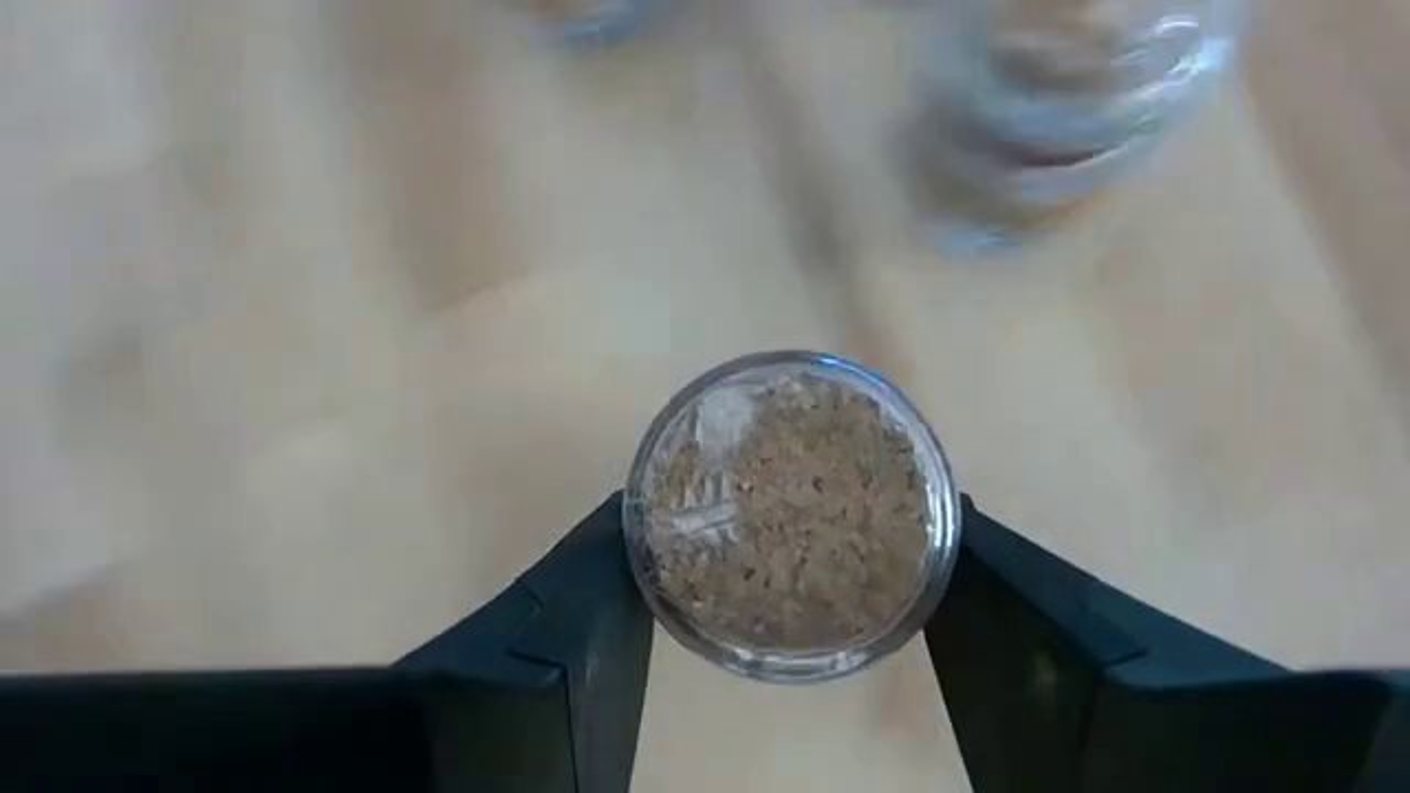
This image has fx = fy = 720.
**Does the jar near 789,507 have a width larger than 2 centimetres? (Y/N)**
Y.

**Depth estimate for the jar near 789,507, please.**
Maybe 78 millimetres.

